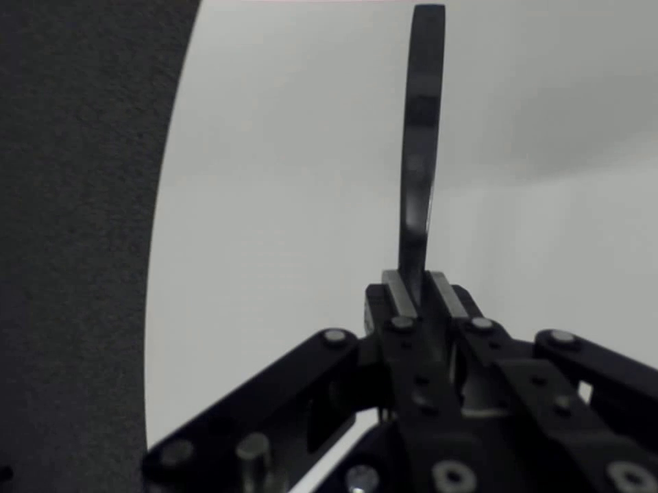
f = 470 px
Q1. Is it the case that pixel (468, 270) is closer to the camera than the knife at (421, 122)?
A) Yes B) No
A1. B) No

